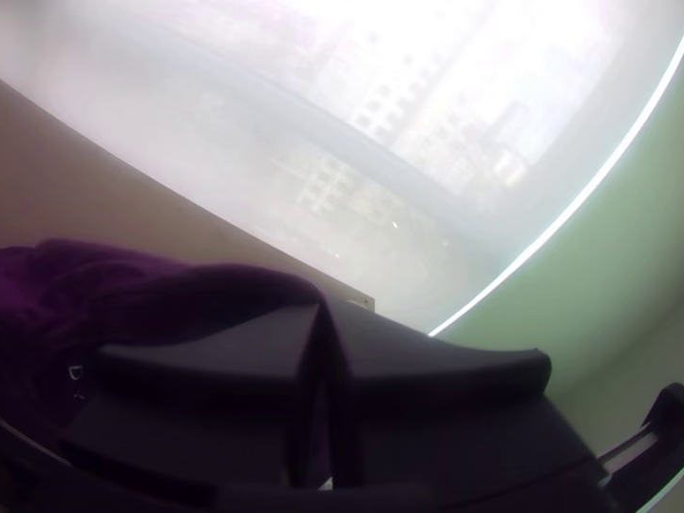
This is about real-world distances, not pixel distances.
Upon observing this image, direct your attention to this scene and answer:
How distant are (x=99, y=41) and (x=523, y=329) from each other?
1393 mm

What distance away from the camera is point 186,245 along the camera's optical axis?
465mm

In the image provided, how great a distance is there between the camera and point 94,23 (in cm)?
44.0

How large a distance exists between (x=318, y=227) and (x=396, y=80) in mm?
379

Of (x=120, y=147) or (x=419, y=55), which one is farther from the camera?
(x=120, y=147)

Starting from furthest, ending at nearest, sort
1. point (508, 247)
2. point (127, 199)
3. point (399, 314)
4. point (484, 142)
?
point (399, 314), point (508, 247), point (484, 142), point (127, 199)

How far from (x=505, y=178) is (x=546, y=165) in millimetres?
106

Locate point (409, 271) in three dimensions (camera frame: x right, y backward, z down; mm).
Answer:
(171, -815, 39)

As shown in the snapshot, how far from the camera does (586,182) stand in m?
0.61

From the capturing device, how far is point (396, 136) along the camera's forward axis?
61.5 cm

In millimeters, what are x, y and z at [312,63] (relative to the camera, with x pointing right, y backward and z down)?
(-54, -539, -364)

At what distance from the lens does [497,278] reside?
798 mm

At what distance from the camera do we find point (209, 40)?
0.51m

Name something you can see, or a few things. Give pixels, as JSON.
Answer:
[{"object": "shirt", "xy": [105, 286]}]

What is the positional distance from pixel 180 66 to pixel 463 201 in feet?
2.24

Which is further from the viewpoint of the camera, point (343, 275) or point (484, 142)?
point (343, 275)

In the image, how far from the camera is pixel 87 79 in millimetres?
531

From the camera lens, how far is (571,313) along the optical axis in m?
0.82
